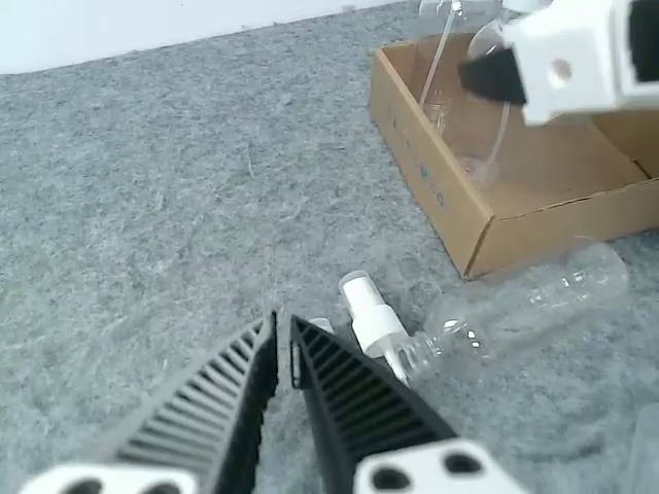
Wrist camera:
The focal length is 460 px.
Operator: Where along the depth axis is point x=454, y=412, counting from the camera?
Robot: 0.190 m
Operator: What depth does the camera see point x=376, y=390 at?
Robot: 0.098 m
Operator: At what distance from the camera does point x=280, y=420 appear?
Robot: 0.190 m
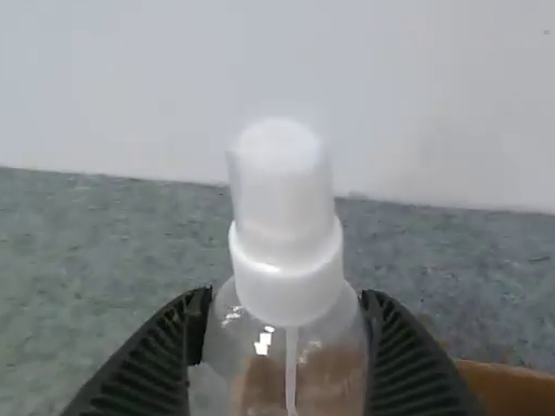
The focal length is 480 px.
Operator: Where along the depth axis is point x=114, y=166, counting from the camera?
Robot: 0.463 m
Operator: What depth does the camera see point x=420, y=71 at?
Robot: 0.354 m
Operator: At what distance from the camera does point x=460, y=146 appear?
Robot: 0.401 m
